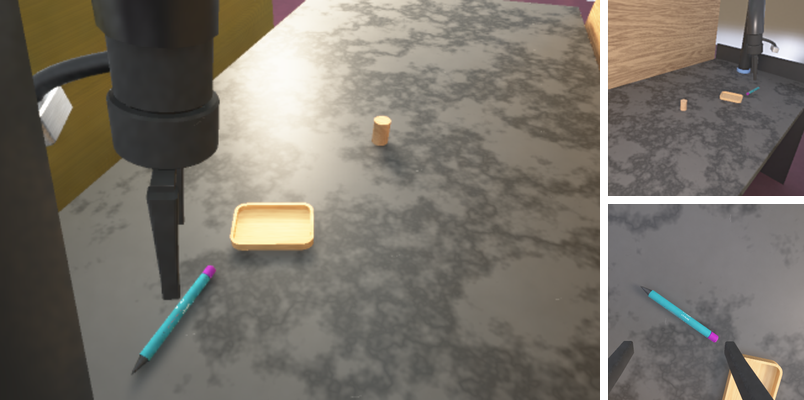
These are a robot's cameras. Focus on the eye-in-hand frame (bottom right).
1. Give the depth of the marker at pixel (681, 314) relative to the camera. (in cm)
From where the picture was taken, the marker at pixel (681, 314) is about 22.3 centimetres away.
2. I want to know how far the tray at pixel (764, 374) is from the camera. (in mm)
The range from the camera to the tray at pixel (764, 374) is 252 millimetres.
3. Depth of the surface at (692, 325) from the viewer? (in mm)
From the lens, the surface at (692, 325) is about 226 millimetres away.
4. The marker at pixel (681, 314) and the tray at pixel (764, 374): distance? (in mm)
The segment joining the marker at pixel (681, 314) and the tray at pixel (764, 374) has a length of 166 millimetres.
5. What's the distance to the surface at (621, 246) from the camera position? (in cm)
Along the camera's viewing axis, the surface at (621, 246) is 21.7 centimetres out.
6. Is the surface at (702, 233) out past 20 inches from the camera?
no
